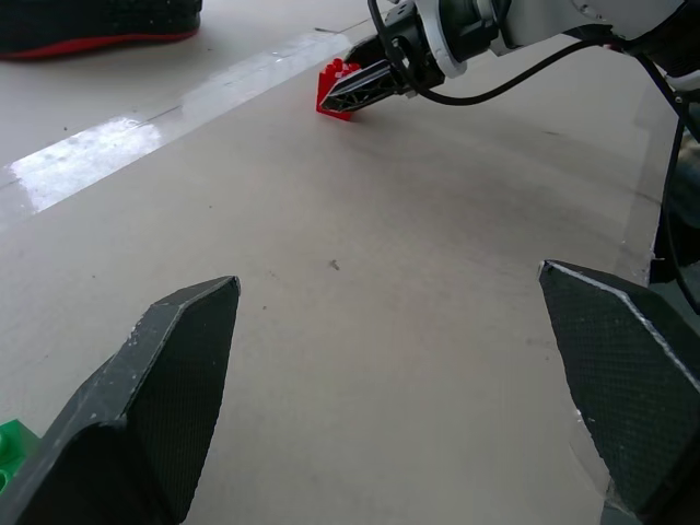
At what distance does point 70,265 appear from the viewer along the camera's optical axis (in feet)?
0.791

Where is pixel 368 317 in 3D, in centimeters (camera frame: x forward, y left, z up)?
(24.1, -1.0, -3.0)

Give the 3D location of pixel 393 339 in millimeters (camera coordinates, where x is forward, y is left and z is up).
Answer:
(233, -23, -41)

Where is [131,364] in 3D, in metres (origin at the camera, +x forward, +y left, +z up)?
(0.062, 0.032, -0.015)

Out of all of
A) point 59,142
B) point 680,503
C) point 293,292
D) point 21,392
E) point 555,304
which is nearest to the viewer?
point 680,503

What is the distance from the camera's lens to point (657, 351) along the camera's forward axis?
0.064 meters

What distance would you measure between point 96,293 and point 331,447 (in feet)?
0.492

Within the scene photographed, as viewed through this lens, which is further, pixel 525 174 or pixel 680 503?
pixel 525 174

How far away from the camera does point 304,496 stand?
0.172 meters

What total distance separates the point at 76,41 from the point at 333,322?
351mm

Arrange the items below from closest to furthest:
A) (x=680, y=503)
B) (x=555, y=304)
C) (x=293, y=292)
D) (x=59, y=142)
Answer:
(x=680, y=503) → (x=555, y=304) → (x=293, y=292) → (x=59, y=142)

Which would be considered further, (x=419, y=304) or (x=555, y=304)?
(x=419, y=304)

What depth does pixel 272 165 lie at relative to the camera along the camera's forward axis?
1.061ft

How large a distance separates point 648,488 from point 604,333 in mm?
25

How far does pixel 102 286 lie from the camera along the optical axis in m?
0.234

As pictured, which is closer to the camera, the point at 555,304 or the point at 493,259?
the point at 555,304

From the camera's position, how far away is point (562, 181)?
0.359 meters

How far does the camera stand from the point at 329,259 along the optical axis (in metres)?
0.267

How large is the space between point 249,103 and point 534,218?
0.258 m

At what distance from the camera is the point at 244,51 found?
1.486 feet

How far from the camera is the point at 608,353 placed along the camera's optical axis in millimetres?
75

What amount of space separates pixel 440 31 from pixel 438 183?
0.105 metres

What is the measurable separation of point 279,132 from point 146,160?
0.105 m
